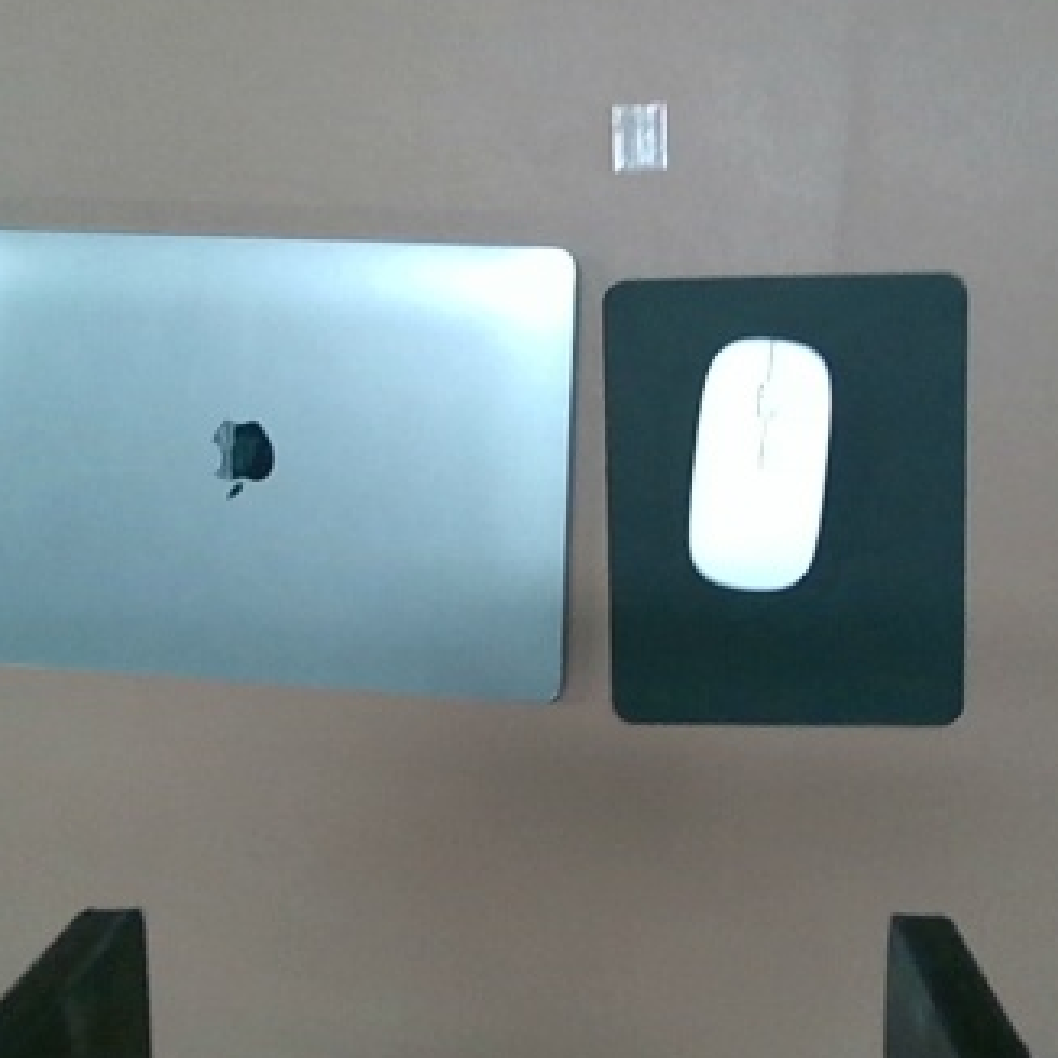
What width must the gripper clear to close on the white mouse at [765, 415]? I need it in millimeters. My estimate is 59 mm.
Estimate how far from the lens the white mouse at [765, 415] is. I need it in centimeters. 57.0 cm, roughly.
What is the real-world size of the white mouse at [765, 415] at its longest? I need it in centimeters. close to 11.5 cm
